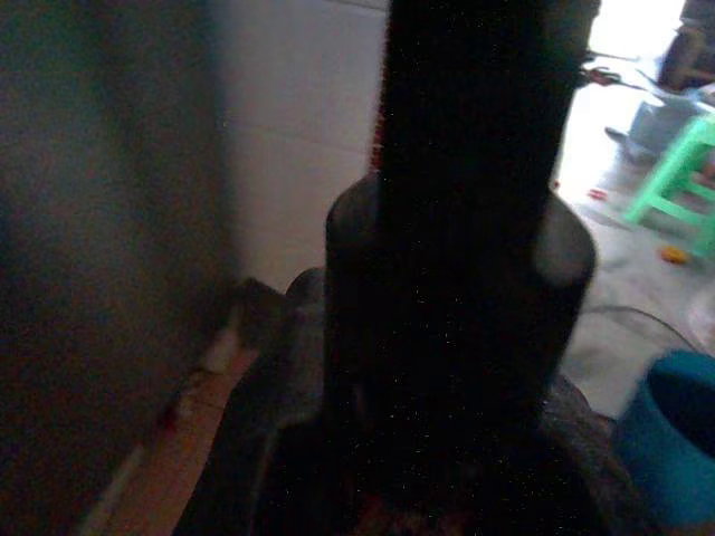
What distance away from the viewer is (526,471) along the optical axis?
0.060 meters

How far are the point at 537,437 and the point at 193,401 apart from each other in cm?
103.9

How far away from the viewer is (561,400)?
0.065 m

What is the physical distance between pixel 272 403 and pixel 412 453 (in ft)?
0.067

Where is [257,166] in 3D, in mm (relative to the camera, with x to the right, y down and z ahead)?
(-206, -213, 949)

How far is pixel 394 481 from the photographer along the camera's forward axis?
2.56 inches

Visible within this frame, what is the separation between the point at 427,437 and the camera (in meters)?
0.061

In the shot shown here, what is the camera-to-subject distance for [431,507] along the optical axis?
66 millimetres

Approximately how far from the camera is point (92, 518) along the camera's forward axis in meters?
0.769

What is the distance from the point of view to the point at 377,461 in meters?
0.064

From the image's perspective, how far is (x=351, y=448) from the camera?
63mm

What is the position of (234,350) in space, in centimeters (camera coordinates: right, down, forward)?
(-28.7, 18.8, 107.2)

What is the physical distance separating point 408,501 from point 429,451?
1.0 centimetres

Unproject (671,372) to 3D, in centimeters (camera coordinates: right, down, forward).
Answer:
(62.7, 20.4, 90.6)

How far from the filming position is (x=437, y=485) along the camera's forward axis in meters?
0.065

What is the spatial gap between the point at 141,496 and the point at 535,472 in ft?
3.196
